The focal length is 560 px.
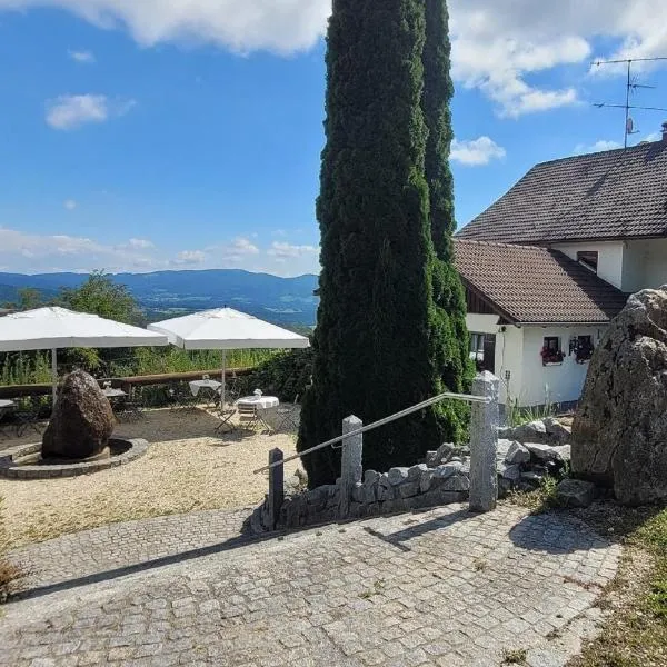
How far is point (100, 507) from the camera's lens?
7.83 meters

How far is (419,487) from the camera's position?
5645 millimetres

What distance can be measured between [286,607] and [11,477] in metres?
7.50

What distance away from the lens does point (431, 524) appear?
4.78 meters

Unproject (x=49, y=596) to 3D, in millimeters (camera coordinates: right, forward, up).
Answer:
(-2541, 4973, -2352)

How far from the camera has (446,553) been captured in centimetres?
416

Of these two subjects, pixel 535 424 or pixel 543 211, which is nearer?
pixel 535 424

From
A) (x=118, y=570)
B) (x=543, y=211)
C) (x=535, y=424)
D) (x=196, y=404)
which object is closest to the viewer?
(x=118, y=570)

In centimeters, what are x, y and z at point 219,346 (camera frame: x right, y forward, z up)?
(-248, 1212, -28)

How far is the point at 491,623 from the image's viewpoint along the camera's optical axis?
3.21 metres

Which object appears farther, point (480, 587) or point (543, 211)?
point (543, 211)

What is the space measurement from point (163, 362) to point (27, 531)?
10.9 metres

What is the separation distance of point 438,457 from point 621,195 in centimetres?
1649

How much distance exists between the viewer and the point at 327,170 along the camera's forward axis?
8.41 m

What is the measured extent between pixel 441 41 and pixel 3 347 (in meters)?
9.64

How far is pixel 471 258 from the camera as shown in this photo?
16.1 meters

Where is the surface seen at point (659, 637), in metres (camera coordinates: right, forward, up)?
(1.80, 3.07, -1.68)

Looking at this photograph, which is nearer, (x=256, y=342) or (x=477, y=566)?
(x=477, y=566)

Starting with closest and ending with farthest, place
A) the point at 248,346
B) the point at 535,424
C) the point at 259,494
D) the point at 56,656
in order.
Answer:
the point at 56,656
the point at 535,424
the point at 259,494
the point at 248,346

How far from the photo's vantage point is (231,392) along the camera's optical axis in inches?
620

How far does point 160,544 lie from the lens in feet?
21.6

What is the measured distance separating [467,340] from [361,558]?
529 centimetres

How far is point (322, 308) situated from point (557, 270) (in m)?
11.7
